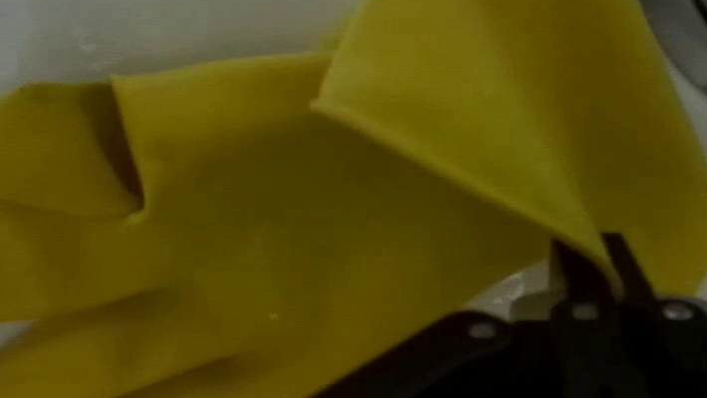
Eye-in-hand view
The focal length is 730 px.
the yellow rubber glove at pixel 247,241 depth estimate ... 20.4 centimeters
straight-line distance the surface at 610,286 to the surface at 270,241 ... 9.9 centimeters
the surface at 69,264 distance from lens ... 20.3 centimeters
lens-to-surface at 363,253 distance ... 20.3 centimeters
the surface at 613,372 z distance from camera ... 9.8 centimeters
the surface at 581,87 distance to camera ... 17.7 centimeters
